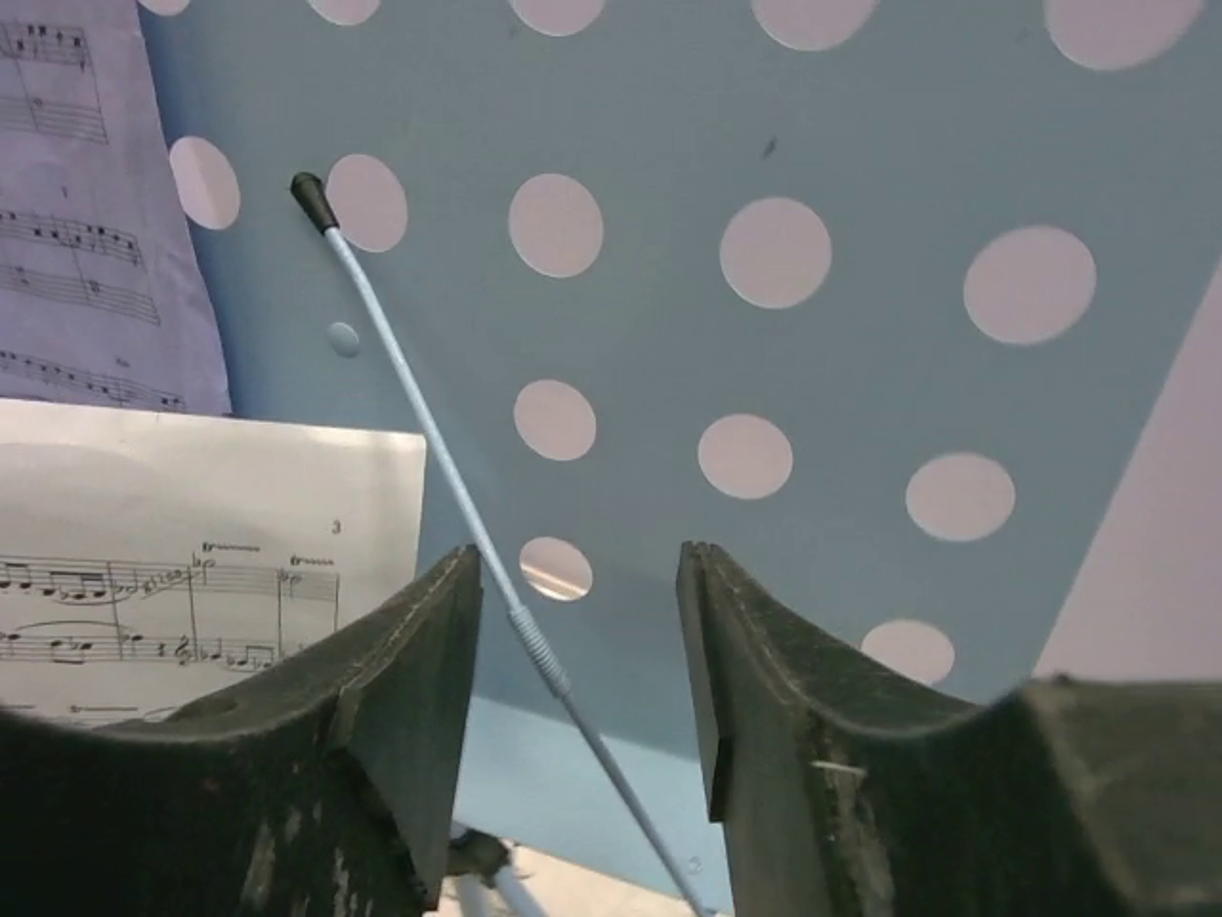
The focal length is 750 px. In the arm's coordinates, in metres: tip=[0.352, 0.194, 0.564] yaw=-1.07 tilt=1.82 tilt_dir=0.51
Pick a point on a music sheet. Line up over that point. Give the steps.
Music sheet: pixel (107, 323)
Going straight down, the gripper lands at: (586, 790)
Offset right in the picture: about -0.126 m
Offset up in the picture: about 0.066 m
Picture right, in the arm's axes = (cos(yaw), sin(yaw)) = (cos(-1.07), sin(-1.07)) = (0.480, -0.877)
Picture up, in the arm's axes = (-sin(yaw), cos(yaw)) = (0.877, 0.480)
Move = offset right * picture right + offset up * picture up = -0.126 * (0.480, -0.877) + 0.066 * (0.877, 0.480) = (-0.003, 0.142) m
Target = tip + move = (0.352, 0.194) + (-0.003, 0.142) = (0.349, 0.336) m
Distance to move = sqrt((-0.003)^2 + 0.142^2) = 0.142 m
Lined up before the move (within 0.02 m)? 0.142 >= 0.02, so no
